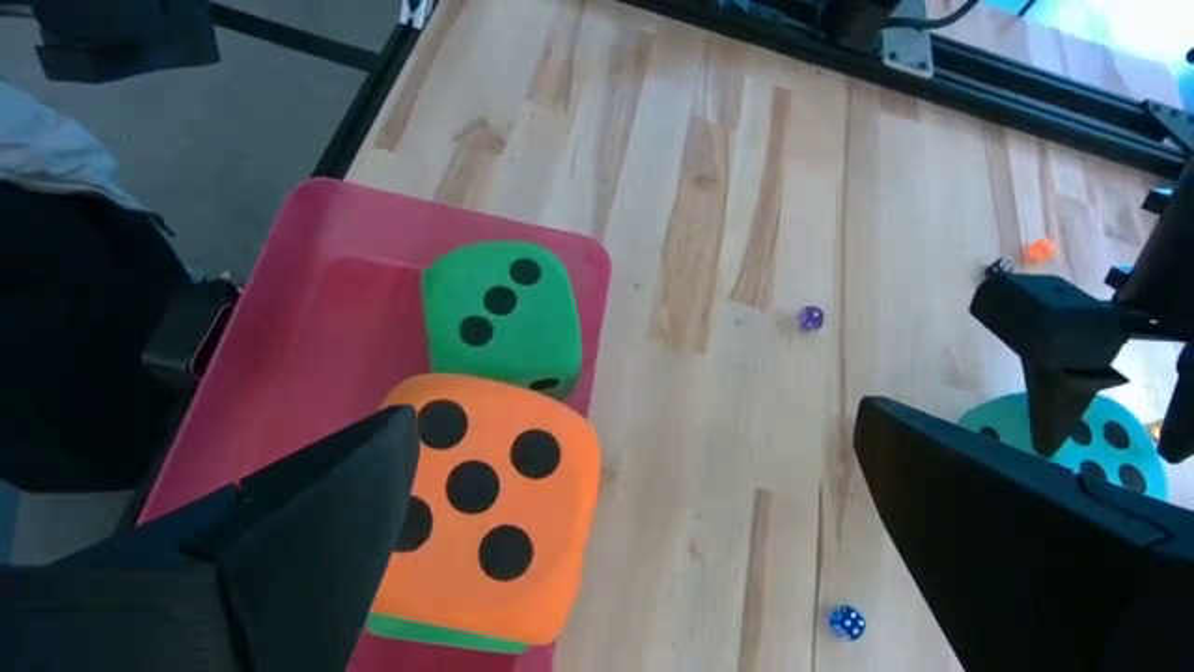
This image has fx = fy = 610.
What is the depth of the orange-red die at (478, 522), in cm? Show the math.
Actual size ~ 7.8 cm
Endpoints: (461, 629), (502, 382)
Size in the image = sqrt((502 - 461)**2 + (629 - 382)**2) = 250 px
Distance = focal length * actual size / size in the image = 610 * 7.8 / 250 = 19.0 cm
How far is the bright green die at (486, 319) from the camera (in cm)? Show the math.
Actual size ~ 7.8 cm
Endpoints: (424, 319), (579, 319)
Size in the image = 579 - 424 = 155 px
Distance = focal length * actual size / size in the image = 610 * 7.8 / 155 = 30.7 cm
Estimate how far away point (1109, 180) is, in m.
0.576
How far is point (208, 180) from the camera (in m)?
1.280
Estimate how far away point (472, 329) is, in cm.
30.3
